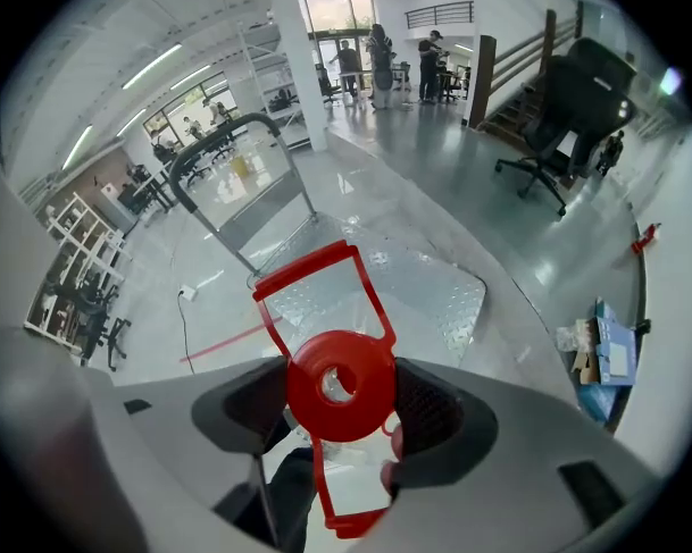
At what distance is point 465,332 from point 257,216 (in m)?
0.99

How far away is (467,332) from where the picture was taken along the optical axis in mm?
572

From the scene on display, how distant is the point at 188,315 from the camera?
105.9cm

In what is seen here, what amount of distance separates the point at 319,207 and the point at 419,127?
157.6 centimetres

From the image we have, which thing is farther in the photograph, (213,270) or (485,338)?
(213,270)

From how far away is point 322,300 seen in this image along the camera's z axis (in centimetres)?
75.7

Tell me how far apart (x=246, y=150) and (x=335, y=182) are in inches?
120.27

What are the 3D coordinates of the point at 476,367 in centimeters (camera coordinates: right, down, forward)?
(63.0, 44.1, 65.7)

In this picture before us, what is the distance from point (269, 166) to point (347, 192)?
1.61 m

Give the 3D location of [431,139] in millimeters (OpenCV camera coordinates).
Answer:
(842, -1357, 1320)

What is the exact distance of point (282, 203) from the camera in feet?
2.51

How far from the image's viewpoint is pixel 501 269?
1.940ft

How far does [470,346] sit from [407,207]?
934 mm

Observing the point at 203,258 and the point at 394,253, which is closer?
the point at 394,253

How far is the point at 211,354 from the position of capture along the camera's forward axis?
894 millimetres

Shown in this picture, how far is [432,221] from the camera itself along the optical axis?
0.92 meters

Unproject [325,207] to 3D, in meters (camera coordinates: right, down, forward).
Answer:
(-0.176, -0.594, 1.404)

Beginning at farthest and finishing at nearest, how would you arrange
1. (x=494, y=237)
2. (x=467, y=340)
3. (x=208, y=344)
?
(x=208, y=344)
(x=494, y=237)
(x=467, y=340)

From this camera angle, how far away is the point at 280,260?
2.928ft

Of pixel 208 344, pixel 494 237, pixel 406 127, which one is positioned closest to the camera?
pixel 494 237

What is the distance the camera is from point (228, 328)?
96.8 centimetres

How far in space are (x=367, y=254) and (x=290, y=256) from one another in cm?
41.0

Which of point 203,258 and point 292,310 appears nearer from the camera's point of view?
point 292,310
